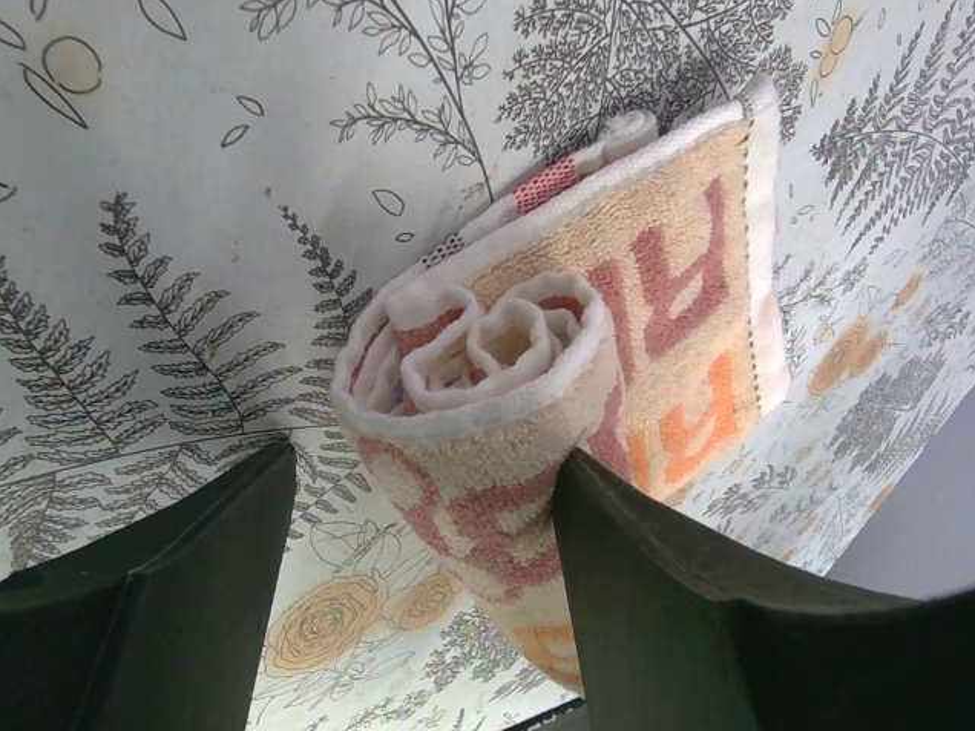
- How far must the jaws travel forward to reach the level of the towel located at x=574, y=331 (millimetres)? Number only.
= 10
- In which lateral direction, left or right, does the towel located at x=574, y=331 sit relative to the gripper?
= right
